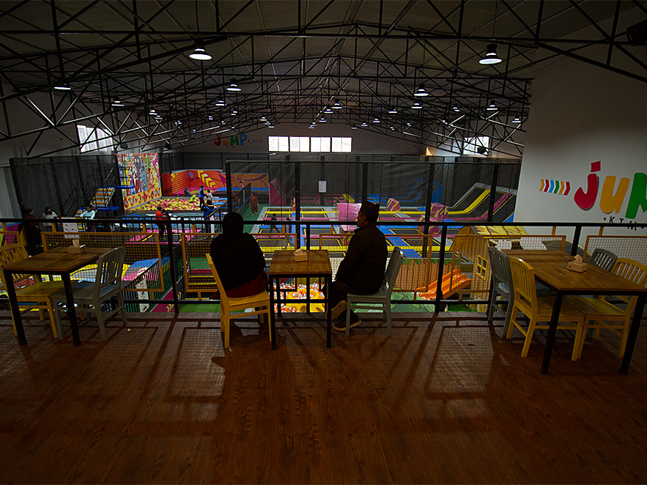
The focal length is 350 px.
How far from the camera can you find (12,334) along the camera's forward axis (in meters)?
3.13

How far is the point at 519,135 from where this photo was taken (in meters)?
15.3

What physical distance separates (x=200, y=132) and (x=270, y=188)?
14.3 m

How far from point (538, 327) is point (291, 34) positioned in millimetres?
5549

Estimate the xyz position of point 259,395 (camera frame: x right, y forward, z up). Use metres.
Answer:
(-0.43, 2.37, -1.03)

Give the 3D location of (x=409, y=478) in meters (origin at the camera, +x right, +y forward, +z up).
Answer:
(0.43, 1.79, -1.20)

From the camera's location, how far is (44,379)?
8.19 ft

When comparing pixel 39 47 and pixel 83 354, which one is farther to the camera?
pixel 39 47

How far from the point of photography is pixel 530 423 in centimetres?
216

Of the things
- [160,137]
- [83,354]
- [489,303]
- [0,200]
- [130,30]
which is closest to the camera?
[83,354]

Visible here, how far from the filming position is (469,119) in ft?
54.0

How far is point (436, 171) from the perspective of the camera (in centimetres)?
1317

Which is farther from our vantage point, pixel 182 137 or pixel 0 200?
pixel 182 137

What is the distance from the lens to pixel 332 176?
48.2 ft

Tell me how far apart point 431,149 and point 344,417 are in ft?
77.7

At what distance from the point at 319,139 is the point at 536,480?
76.9ft

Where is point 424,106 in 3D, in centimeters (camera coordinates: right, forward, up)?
(451, 1575, 608)

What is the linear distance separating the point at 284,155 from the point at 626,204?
13689 mm

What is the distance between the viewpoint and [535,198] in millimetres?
8375

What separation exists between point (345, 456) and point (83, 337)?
254 cm

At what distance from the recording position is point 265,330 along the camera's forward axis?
3.20 meters

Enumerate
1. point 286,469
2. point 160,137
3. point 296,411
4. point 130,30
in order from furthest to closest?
1. point 160,137
2. point 130,30
3. point 296,411
4. point 286,469

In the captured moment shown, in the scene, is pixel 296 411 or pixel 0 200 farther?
pixel 0 200
